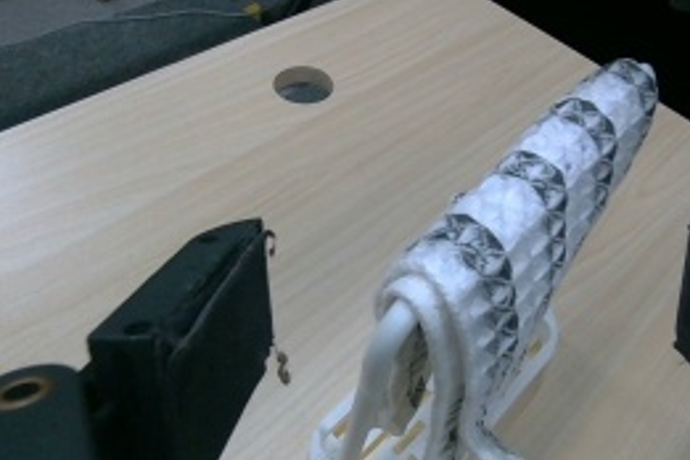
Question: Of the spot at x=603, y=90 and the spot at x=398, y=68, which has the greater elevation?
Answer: It's the spot at x=603, y=90.

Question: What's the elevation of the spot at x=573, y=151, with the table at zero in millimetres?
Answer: It's 194 mm up.

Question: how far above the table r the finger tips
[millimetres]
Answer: I'd estimate 223 mm.

